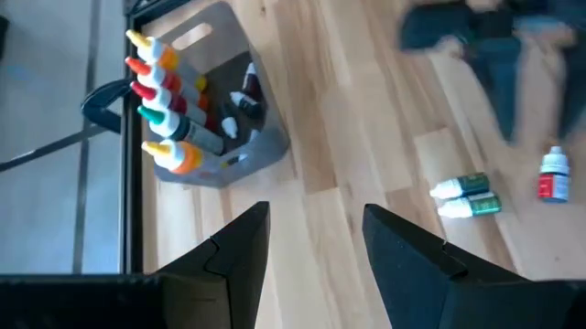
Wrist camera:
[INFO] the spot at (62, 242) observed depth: 164 cm
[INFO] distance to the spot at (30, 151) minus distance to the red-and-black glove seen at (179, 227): no red-and-black glove in this image
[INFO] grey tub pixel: (211, 109)
